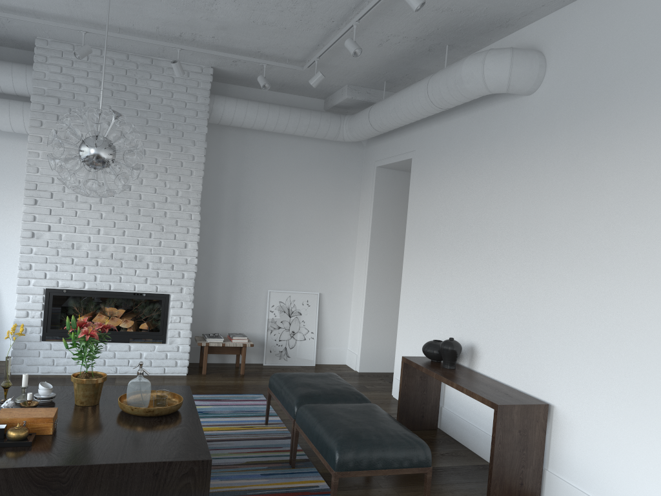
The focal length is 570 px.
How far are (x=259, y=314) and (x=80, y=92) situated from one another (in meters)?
3.05

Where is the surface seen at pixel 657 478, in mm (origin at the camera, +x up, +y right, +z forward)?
(-1170, 1658, 2902)

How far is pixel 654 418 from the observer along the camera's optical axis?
295 centimetres

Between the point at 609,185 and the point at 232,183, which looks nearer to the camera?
the point at 609,185

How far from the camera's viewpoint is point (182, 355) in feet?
19.5

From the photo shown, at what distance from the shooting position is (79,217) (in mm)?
5593

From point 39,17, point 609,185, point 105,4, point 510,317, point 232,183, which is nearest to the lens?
point 609,185

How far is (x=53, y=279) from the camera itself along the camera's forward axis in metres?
5.55

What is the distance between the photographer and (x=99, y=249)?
567 cm

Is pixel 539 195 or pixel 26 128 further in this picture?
pixel 26 128

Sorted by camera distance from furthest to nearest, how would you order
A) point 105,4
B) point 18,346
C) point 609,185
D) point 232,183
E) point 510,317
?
point 232,183
point 18,346
point 105,4
point 510,317
point 609,185

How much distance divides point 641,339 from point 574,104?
154cm

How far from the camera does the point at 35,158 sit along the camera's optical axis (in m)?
5.46

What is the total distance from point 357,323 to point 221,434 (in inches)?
115

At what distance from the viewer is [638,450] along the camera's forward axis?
119 inches

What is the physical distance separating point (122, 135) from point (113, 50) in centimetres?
275

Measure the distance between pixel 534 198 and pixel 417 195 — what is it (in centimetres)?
179

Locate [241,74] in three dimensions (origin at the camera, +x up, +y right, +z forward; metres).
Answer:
(1.86, -0.95, 6.14)

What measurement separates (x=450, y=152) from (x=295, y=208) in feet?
7.66

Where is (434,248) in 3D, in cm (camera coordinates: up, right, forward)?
(0, 95, 527)

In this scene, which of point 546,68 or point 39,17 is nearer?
point 546,68

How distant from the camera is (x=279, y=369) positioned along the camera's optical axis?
21.7ft

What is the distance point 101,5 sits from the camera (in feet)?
14.8
